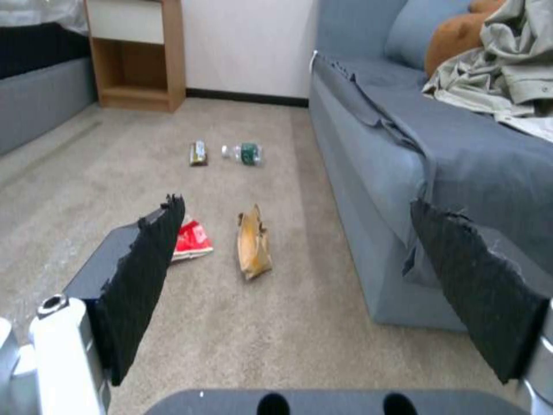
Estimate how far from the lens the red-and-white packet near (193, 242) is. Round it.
about 74 cm
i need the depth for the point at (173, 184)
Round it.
about 100 cm
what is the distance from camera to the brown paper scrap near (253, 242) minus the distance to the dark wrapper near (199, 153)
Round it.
about -44 cm
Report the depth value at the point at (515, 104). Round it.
about 70 cm
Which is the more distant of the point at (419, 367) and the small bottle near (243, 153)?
the small bottle near (243, 153)
